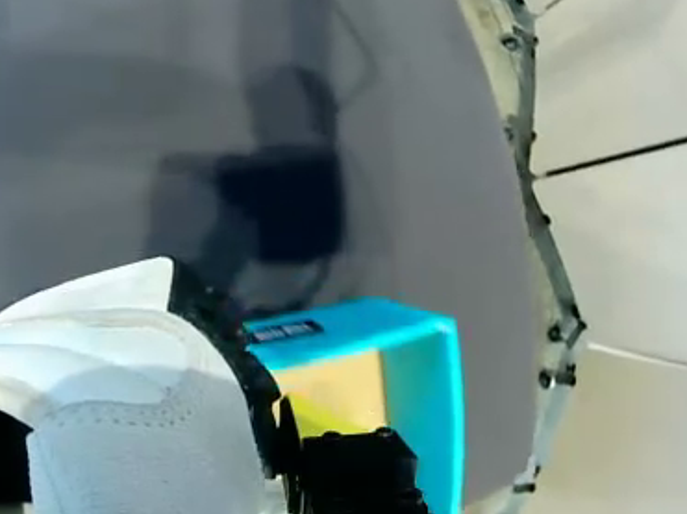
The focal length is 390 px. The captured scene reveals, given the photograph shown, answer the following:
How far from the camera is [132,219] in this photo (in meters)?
0.327

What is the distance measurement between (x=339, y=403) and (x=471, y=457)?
22.4 centimetres

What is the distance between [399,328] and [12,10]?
539mm

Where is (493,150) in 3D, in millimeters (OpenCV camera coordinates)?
(196, -129, 460)

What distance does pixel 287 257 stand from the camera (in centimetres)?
37.5

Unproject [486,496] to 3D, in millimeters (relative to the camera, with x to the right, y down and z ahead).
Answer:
(230, 341, 470)

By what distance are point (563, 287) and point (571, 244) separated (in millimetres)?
277

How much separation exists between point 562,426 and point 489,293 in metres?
1.514

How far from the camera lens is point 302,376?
37.2 cm

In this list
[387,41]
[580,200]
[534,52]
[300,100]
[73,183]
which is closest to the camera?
[73,183]

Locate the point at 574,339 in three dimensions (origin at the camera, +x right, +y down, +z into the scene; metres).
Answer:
(1.009, 0.342, 1.437)

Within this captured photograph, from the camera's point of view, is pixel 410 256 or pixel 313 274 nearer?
pixel 313 274

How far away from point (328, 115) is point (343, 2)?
0.158m

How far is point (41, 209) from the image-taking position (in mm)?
295

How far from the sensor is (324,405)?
1.248ft

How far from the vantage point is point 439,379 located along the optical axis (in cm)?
28.8

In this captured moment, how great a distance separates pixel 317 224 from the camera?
0.384 metres

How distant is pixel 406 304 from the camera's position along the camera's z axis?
414mm

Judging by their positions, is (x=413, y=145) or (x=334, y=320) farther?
(x=413, y=145)

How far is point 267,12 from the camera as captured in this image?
1.214 feet

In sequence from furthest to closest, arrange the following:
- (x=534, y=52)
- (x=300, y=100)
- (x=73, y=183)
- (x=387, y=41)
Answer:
(x=534, y=52), (x=387, y=41), (x=300, y=100), (x=73, y=183)

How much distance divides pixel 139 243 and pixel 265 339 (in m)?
0.159

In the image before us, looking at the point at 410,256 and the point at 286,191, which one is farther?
the point at 410,256
